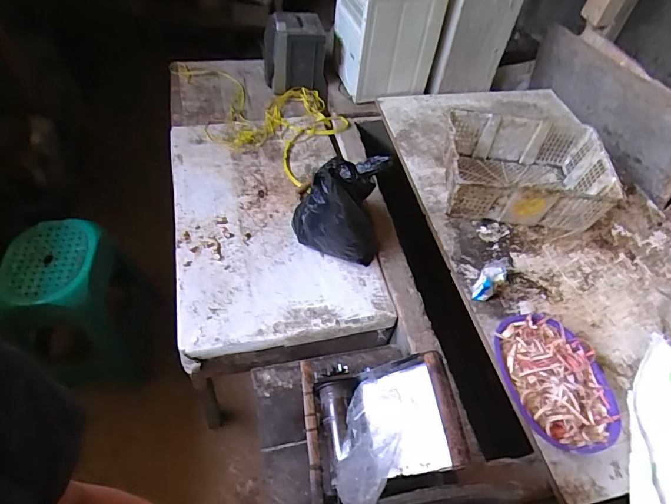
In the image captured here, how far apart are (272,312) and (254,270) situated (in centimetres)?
14.1

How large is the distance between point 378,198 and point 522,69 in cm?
118.6

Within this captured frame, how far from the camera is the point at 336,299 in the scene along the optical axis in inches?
44.12

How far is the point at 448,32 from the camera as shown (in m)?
1.561

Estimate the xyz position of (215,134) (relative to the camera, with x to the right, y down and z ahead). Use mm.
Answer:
(-425, -416, 1523)

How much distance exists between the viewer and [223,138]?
151.9cm

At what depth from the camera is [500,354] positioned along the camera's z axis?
973 mm

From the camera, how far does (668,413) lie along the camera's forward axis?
85.7 centimetres

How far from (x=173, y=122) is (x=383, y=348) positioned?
1.129 meters

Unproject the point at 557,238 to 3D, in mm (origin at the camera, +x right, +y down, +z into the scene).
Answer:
(668, -42, 1294)

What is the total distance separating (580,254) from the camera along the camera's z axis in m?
1.259

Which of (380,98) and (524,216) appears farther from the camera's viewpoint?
(380,98)

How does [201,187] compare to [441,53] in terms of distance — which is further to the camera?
[441,53]

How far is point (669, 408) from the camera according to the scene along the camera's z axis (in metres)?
0.859

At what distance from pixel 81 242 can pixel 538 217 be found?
133.9cm

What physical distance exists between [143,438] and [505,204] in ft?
4.692

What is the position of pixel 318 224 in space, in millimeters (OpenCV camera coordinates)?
(-44, -74, 1136)

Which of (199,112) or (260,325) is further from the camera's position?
(199,112)

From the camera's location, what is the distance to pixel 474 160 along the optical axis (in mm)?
1494

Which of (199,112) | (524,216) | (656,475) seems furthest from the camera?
(199,112)

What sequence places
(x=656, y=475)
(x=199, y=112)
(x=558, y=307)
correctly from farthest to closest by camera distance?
(x=199, y=112) → (x=558, y=307) → (x=656, y=475)

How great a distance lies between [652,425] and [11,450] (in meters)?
1.056

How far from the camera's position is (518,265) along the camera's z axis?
47.57 inches
